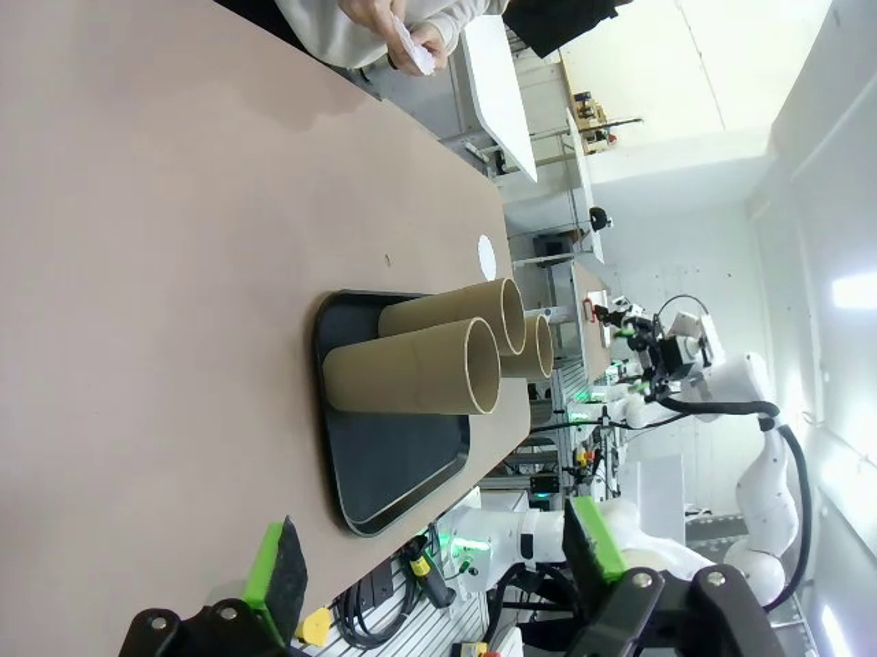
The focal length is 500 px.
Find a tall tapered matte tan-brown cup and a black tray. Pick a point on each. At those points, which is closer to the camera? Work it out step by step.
Tall tapered matte tan-brown cup: at (440, 370), depth ≈ 40.9 cm
Black tray: at (388, 459), depth ≈ 57.0 cm
Compare the depths: 40.9 < 57.0
Answer: tall tapered matte tan-brown cup
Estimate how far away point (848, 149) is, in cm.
235.8
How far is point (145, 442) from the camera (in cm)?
29.4
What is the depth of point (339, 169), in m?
0.54
